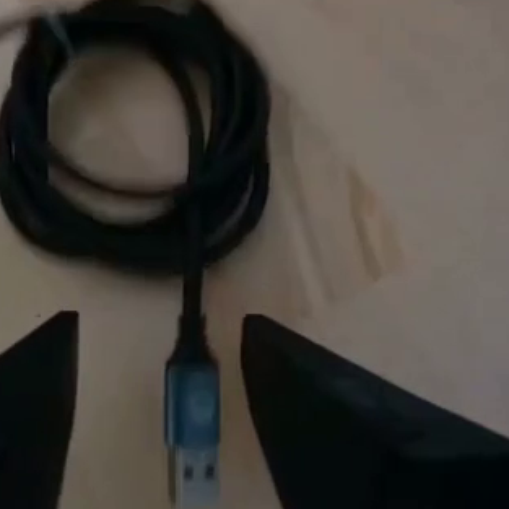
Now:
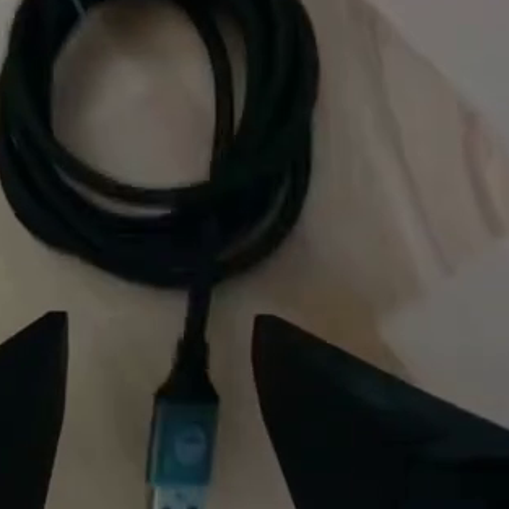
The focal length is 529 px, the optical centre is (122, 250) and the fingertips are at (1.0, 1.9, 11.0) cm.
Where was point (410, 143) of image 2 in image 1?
[310, 196]
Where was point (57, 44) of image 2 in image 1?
[49, 82]
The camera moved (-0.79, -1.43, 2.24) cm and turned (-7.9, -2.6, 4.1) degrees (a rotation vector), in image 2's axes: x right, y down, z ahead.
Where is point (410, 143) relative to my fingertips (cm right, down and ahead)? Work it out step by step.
Match in image 1: (310, 196)
Lens distortion: small
Corrected for the turn = (310, 196) rotated by (7.9, 2.6, -4.1) degrees = (336, 104)
Disparity in x = 336 - 410 = -74 px
Pixels from centre = 336 - 122 = 214 px
Depth = (focal length * move right - pixels from centre * move ahead) / disparity = (529 * (-0.79) - 214 * 2.24) / (-74) = (-417.91 - 479.36) / (-74) = -897.27 / (-74) = 12.1 cm
Right of the camera = (x - centre x) * depth / focal length = (410 - 122) * 12.1 / 529 = 6.6 cm
Down from the camera = (y - centre y) * depth / focal length = (143 - 250) * 12.1 / 529 = -2.4 cm
From the fingertips = (right, down, depth) - fingertips = (6.6, -2.4, 12.1) - (1.0, 1.9, 11.0) = (5.6, -4.3, 1.1) cm
Between the fingers? no
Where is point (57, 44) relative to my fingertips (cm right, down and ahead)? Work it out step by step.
Match in image 1: (49, 82)
Lens distortion: too large to triangulate
Depth ≈ 13.6 cm
Right of the camera = (x - centre x) * depth / focal length = (57 - 122) * 13.6 / 529 = -1.7 cm
Down from the camera = (y - centre y) * depth / focal length = (44 - 250) * 13.6 / 529 = -5.3 cm
From the fingertips = (right, down, depth) - fingertips = (-1.7, -5.3, 13.6) - (1.0, 1.9, 11.0) = (-2.7, -7.2, 2.6) cm
Between the fingers? no
